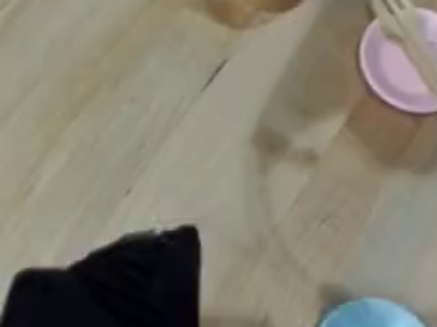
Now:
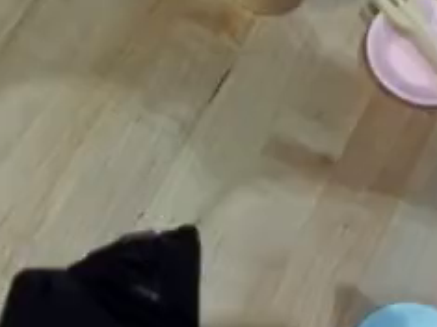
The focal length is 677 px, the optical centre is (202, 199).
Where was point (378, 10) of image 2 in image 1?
[374, 16]
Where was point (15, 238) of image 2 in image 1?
[3, 205]
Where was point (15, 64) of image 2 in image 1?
[20, 35]
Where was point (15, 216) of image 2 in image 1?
[6, 182]
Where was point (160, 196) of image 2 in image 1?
[147, 176]
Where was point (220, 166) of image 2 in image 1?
[208, 152]
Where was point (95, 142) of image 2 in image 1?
[90, 118]
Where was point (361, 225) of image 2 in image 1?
[338, 222]
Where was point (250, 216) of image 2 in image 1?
[232, 203]
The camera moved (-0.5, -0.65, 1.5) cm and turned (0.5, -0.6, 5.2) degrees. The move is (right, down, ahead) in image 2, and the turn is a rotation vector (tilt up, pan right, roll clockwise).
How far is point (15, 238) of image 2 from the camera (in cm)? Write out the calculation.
Same point in image 1: (3, 205)
Lens distortion: small
Without the rotation = (3, 205) rotated by (-0.5, 0.6, -5.2) degrees = (12, 229)
Shift in y = 229 - 238 = -9 px, too small to triangulate
Depth by eye ≈ 40.7 cm
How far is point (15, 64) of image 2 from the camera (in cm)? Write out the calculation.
Same point in image 1: (20, 35)
Lens distortion: small
Without the rotation = (20, 35) rotated by (-0.5, 0.6, -5.2) degrees = (14, 58)
Shift in y = 58 - 64 = -6 px, too small to triangulate
Depth by eye ≈ 43.9 cm
